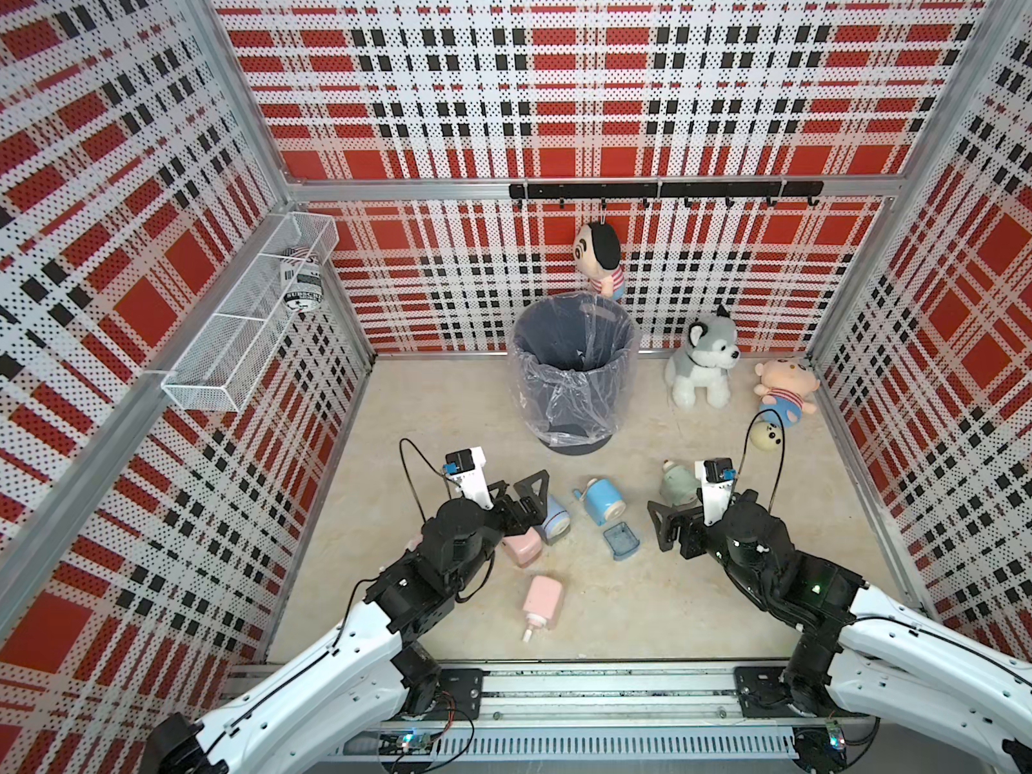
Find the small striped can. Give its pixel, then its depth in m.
(302, 288), 0.779 m
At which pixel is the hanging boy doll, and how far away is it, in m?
(605, 272), 0.946 m
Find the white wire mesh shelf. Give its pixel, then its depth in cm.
(270, 292), 81.6 cm
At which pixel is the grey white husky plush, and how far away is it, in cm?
(705, 362), 102.6 cm
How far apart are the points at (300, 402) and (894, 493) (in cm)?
126.3
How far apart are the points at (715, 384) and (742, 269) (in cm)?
27.5
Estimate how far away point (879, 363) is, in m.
1.031
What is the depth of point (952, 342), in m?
0.832
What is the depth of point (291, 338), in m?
0.962
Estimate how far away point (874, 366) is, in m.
1.047
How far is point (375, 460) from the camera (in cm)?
104.0
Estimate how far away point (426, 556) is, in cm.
57.3
